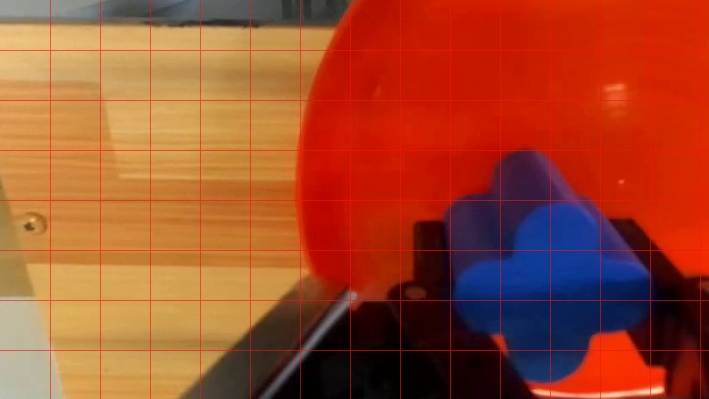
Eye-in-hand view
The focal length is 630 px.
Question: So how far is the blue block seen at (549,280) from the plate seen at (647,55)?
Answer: approximately 0.074 m

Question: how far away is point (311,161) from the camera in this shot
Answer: approximately 0.170 m

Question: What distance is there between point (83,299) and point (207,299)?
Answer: approximately 0.041 m

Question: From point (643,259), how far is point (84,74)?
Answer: approximately 0.156 m

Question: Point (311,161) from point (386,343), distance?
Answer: approximately 0.067 m

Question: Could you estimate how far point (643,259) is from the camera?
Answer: approximately 0.135 m

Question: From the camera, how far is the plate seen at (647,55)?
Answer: approximately 0.160 m

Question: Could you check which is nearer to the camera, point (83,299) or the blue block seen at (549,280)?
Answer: the blue block seen at (549,280)

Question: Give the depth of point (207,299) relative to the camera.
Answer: approximately 0.210 m

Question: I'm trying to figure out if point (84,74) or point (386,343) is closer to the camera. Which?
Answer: point (386,343)

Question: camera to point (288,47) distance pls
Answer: approximately 0.173 m

